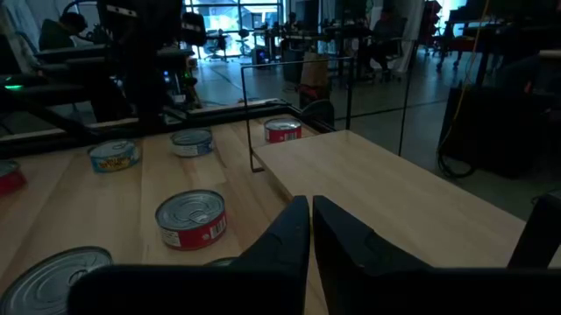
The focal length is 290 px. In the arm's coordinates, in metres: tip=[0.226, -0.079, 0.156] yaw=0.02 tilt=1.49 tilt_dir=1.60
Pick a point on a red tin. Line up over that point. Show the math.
Red tin: at (190, 218)
Spot straight below the gripper: below the image
Offset right in the image ~ -0.129 m
Offset up in the image ~ 0.189 m
Image right, in the arm's axes = (cos(yaw), sin(yaw)) = (cos(0.02), sin(0.02)) = (1.000, 0.020)
Image up, in the arm's axes = (-sin(yaw), cos(yaw)) = (-0.020, 1.000)
Move = offset right * image right + offset up * image up = -0.129 * (1.000, 0.020) + 0.189 * (-0.020, 1.000) = (-0.133, 0.186) m
Goal = tip + move = (0.226, -0.079) + (-0.133, 0.186) = (0.093, 0.107) m
Length of the move = sqrt((-0.133)**2 + 0.186**2) = 0.229 m
Lined up before moving (within 0.02 m)? 0.229 >= 0.02, so no
